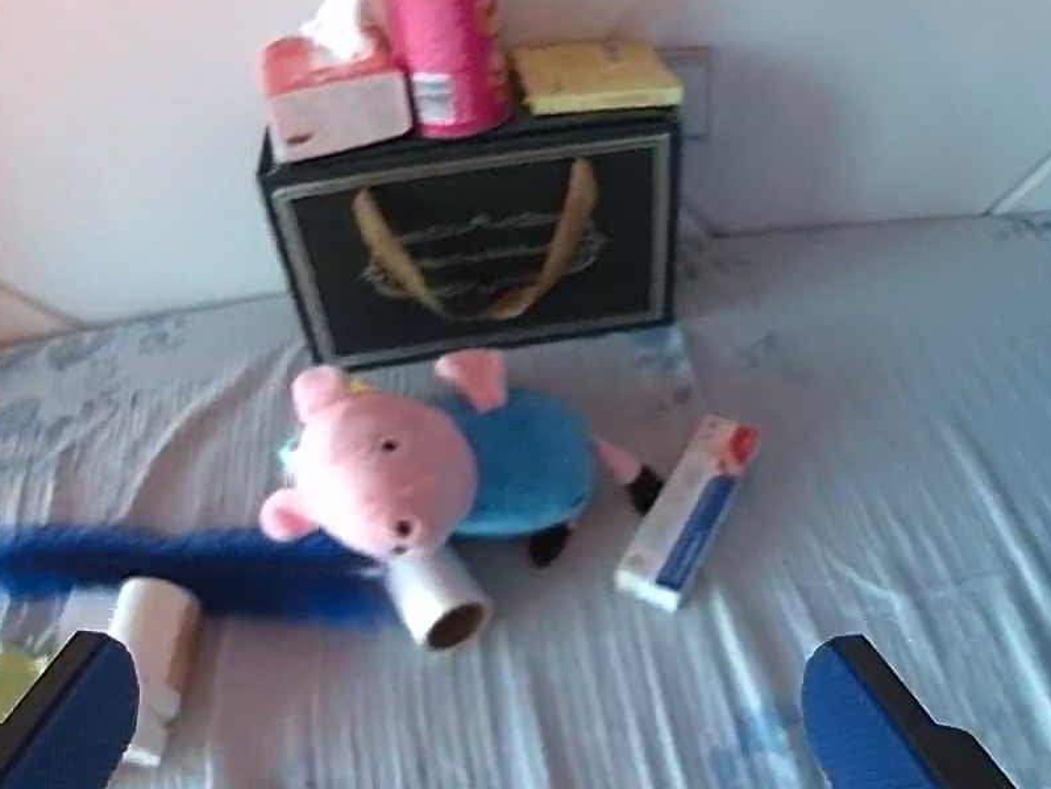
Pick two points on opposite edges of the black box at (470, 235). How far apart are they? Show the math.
Actual size ≈ 27.6 cm
Edge pixels: (283, 258), (677, 210)
Size in the image = √((677 − 283)² + (258 − 210)²) = 397 px
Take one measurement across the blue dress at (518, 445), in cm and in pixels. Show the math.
Actual size ≈ 8.4 cm
Edge pixels: (511, 391), (531, 537)
Size in the image = √((531 − 511)² + (537 − 391)²) = 147 px
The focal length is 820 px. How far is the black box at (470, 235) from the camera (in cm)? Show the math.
Depth = focal length × actual size / size in the image = 820 × 27.6 / 397 = 57.0 cm
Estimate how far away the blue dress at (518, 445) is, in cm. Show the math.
Depth = focal length × actual size / size in the image = 820 × 8.4 / 147 = 46.9 cm
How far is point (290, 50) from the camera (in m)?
0.515
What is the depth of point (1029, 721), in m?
0.363
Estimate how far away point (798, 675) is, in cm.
41.4
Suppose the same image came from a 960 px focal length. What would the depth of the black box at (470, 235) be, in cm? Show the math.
Depth = focal length × actual size / size in the image = 960 × 27.6 / 397 = 66.7 cm
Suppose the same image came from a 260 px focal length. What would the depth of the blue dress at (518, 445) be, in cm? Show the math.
Depth = focal length × actual size / size in the image = 260 × 8.4 / 147 = 14.9 cm
